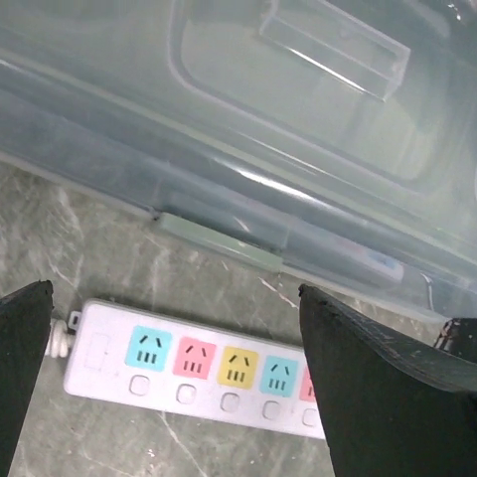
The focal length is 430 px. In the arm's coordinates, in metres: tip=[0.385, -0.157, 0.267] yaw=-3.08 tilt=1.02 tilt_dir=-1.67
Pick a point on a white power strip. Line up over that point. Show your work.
White power strip: at (153, 362)
Spot straight below the gripper: (118, 290)
Gap right in the picture: about 0.029 m
Gap up in the picture: about -0.061 m
Picture right, in the arm's axes = (cos(yaw), sin(yaw)) = (cos(-3.08), sin(-3.08)) = (-0.998, -0.062)
Picture up, in the arm's axes = (-sin(yaw), cos(yaw)) = (0.062, -0.998)
Move = gap right * picture right + gap up * picture up = 0.029 * (-0.998, -0.062) + (-0.061) * (0.062, -0.998) = (-0.033, 0.059) m
Goal = tip + move = (0.385, -0.157) + (-0.033, 0.059) = (0.352, -0.098) m
Distance to move = sqrt((-0.033)^2 + 0.059^2) = 0.068 m
Lined up already (within 0.02 m)? 0.068 >= 0.02, so no
